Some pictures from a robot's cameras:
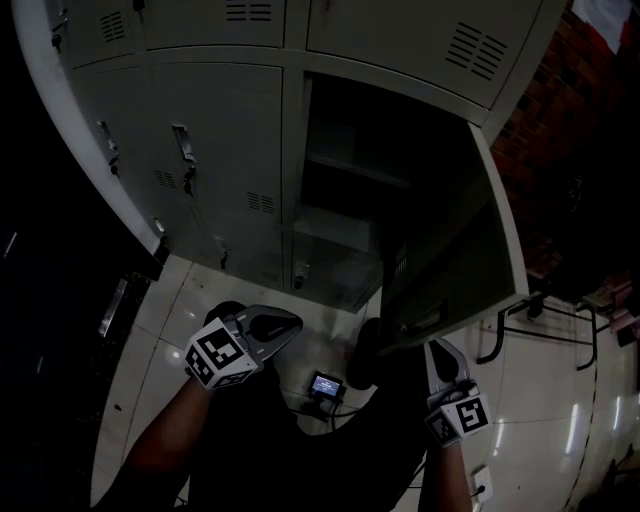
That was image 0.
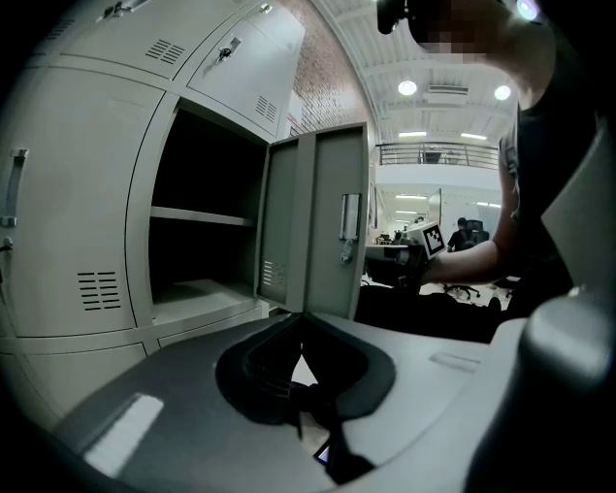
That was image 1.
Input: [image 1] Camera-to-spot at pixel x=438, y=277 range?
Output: 10.1 inches
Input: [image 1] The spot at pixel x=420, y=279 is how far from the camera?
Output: 10.4 inches
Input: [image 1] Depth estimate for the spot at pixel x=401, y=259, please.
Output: 9.8 inches
